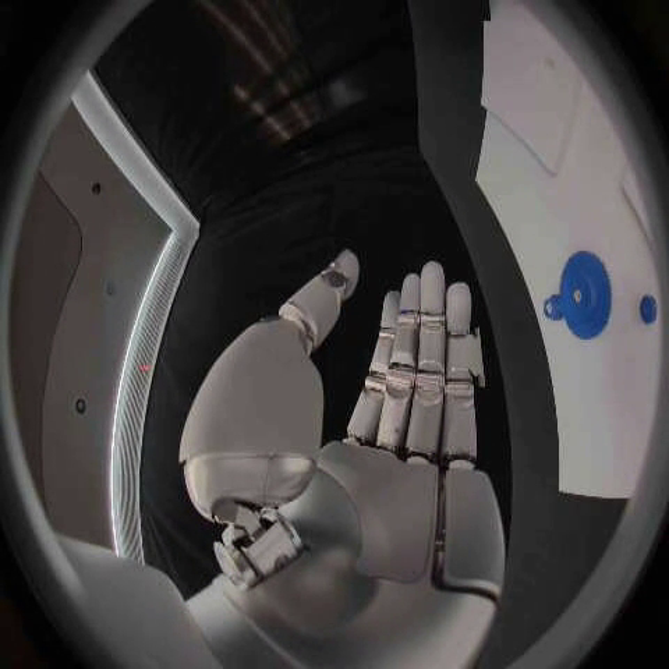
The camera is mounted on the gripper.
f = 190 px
Prompt: Between the point at (428, 205) and the point at (310, 167), which is at greater depth?
Response: the point at (310, 167)

Prompt: Would the point at (232, 202) be farther from the viewpoint than the point at (303, 141)? Answer yes or no.
Response: yes

Prompt: The point at (172, 393) — depth?
Response: 83.7 centimetres

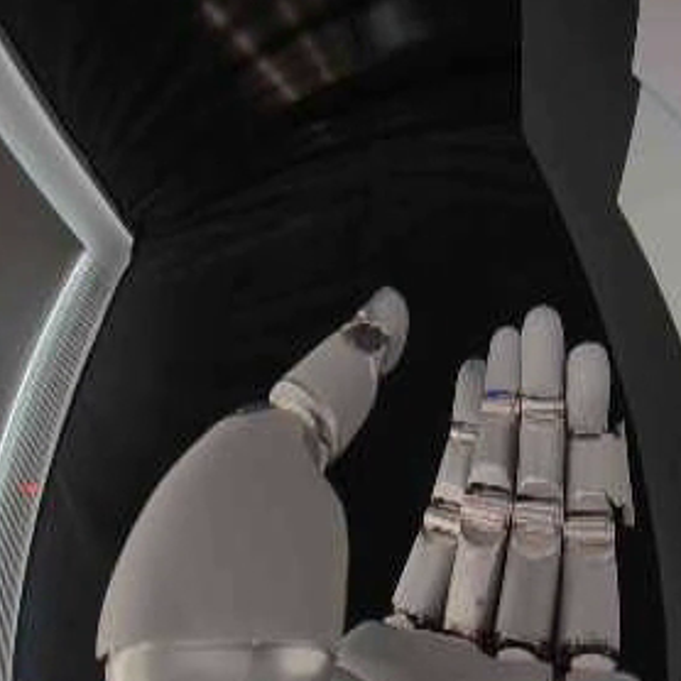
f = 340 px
Prompt: Between the point at (270, 317) and the point at (437, 128), which is at greater depth?
Response: the point at (437, 128)

Prompt: The point at (118, 415) — depth?
Response: 100.2 centimetres

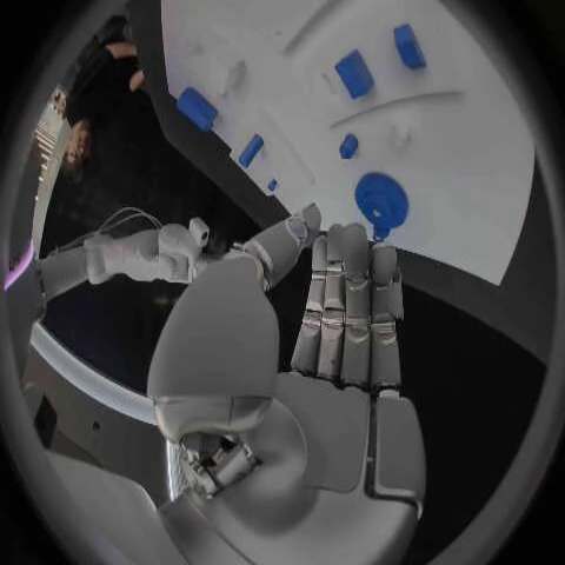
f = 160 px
Prompt: Between the point at (254, 201) and the point at (386, 161), which is at greater depth?
Response: the point at (254, 201)

Prompt: The point at (410, 257) — depth?
Response: 20.0 centimetres

